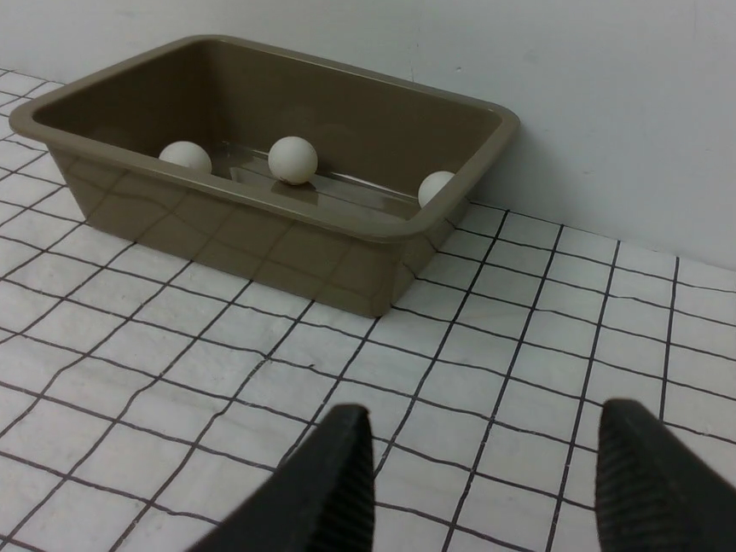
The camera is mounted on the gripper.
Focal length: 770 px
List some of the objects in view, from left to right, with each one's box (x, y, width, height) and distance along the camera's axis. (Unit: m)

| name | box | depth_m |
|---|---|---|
| brown plastic bin | [10, 36, 509, 280] | 0.620 |
| white ball | [159, 141, 53, 32] | 0.605 |
| white ball | [268, 137, 50, 48] | 0.641 |
| white ball | [418, 171, 37, 36] | 0.609 |

